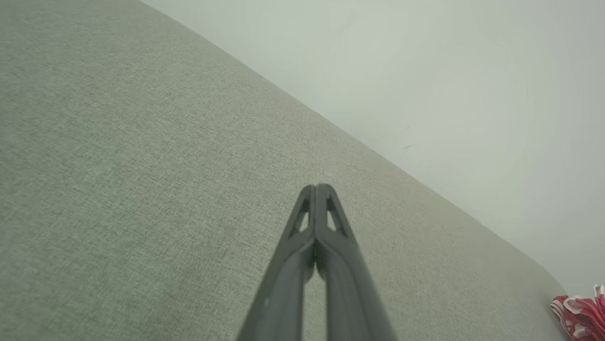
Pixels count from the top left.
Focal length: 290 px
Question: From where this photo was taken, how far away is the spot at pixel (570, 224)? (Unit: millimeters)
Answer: Close to 732 millimeters.

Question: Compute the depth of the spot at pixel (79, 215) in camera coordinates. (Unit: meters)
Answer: Maybe 0.163 meters.

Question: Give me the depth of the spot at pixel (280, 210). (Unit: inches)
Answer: 9.6 inches from the camera.

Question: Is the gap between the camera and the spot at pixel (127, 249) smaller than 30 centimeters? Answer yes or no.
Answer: yes

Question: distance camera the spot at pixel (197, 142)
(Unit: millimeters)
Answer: 249 millimeters from the camera.

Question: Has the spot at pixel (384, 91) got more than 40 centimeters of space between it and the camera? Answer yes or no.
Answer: yes

